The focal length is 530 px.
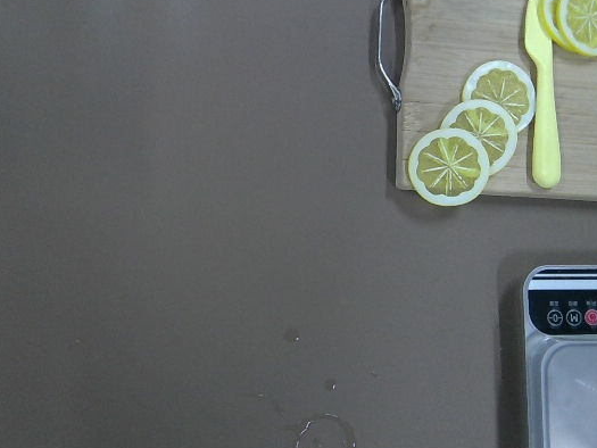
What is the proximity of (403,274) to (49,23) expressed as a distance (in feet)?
1.066

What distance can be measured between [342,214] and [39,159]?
22.6cm

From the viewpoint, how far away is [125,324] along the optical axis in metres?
0.381

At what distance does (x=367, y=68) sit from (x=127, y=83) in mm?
183

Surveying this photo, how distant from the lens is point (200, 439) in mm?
379

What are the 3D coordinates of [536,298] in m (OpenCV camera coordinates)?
(0.173, 0.054, 0.385)

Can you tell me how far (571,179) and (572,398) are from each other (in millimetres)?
160

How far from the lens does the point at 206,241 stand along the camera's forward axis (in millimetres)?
390

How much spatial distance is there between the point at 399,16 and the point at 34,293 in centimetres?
34.3

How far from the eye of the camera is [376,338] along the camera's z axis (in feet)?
1.298

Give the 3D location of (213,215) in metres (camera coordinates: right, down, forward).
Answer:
(-0.063, -0.006, 0.392)

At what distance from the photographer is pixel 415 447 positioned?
0.392 meters

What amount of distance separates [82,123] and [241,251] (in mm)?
150

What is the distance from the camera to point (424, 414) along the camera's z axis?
394 mm

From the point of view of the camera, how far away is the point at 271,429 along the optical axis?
38.4 cm

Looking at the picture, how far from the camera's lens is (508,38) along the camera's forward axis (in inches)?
15.88

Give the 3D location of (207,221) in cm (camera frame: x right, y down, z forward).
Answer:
(-6.7, -0.2, 39.1)

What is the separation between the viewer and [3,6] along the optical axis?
0.390 m
